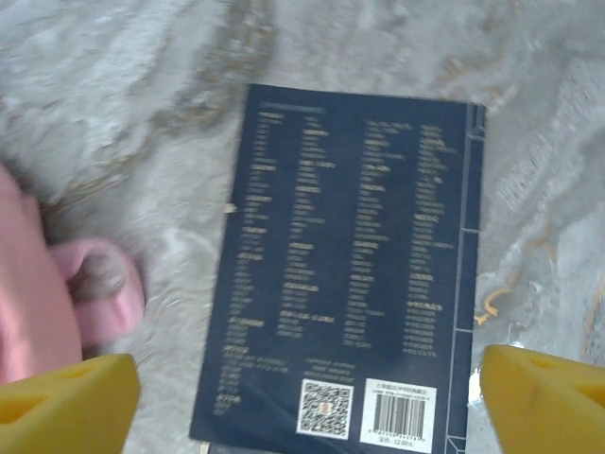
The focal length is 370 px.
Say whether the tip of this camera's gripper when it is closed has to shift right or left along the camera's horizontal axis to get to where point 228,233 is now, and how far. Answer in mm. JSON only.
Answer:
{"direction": "left", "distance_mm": 41}

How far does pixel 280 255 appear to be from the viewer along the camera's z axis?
7.47 inches

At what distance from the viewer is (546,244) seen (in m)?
0.191

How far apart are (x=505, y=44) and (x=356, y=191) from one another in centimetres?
11.9

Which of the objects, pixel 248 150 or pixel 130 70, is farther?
pixel 130 70

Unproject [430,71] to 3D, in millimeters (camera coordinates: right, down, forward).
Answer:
(72, -89, 209)

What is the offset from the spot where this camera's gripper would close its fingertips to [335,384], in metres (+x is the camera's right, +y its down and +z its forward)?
(0.014, 0.040, 0.084)

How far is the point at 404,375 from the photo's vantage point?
6.93 inches

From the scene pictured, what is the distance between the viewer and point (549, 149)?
19.5cm

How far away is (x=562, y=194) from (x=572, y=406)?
0.537ft

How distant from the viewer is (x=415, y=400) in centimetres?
17.4

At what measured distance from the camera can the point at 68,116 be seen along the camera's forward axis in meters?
0.250

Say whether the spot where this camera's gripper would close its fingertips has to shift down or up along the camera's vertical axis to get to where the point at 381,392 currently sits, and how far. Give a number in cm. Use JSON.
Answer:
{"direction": "down", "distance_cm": 4.3}

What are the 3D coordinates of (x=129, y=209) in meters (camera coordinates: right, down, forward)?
(-0.112, -0.012, 0.236)

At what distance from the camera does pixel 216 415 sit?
0.178 meters

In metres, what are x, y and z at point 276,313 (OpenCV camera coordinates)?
(-0.014, 0.043, 0.185)

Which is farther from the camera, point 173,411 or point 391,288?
point 173,411

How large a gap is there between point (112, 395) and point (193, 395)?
0.491ft

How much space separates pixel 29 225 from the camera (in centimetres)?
22.5

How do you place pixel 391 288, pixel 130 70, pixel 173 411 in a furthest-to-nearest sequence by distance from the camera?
pixel 130 70 > pixel 173 411 > pixel 391 288

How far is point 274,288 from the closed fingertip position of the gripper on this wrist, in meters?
0.095

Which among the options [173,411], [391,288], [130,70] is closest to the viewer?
[391,288]

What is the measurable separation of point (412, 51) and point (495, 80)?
49mm

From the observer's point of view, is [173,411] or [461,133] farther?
[173,411]

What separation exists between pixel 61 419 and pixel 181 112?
203 millimetres

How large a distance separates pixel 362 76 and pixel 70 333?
229 millimetres

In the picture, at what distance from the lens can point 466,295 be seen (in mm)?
180
